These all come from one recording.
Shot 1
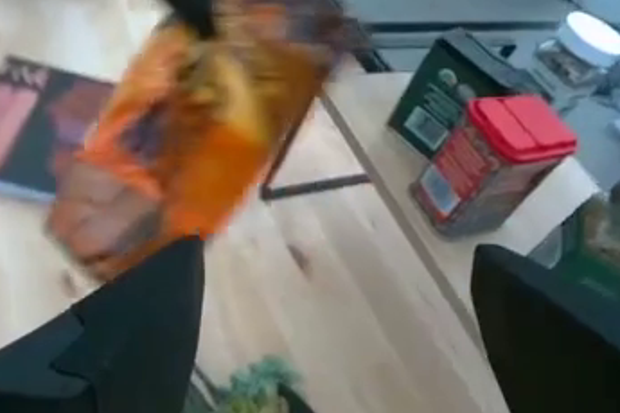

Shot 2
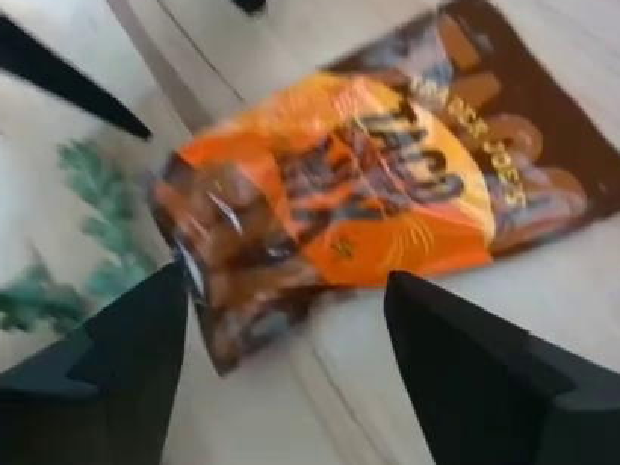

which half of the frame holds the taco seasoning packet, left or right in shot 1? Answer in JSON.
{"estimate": "left"}

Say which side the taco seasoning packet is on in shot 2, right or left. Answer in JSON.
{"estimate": "right"}

